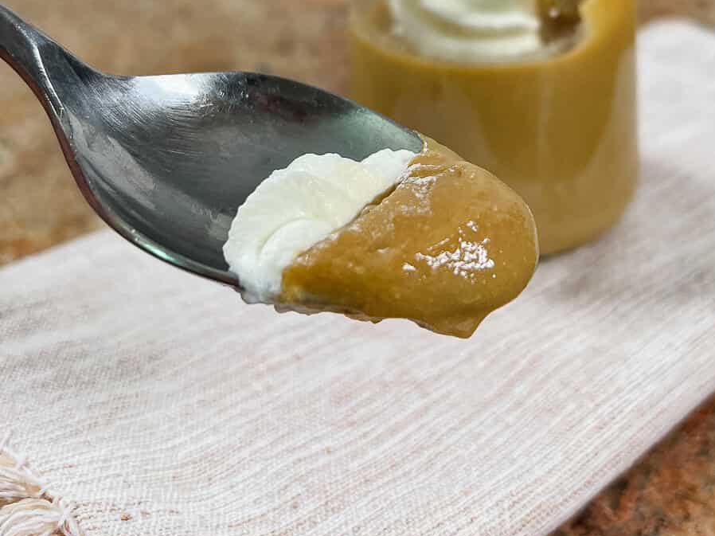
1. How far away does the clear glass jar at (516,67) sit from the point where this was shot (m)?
0.384
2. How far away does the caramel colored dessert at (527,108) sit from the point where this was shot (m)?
0.387
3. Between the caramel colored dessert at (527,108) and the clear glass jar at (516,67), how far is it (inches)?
0.4
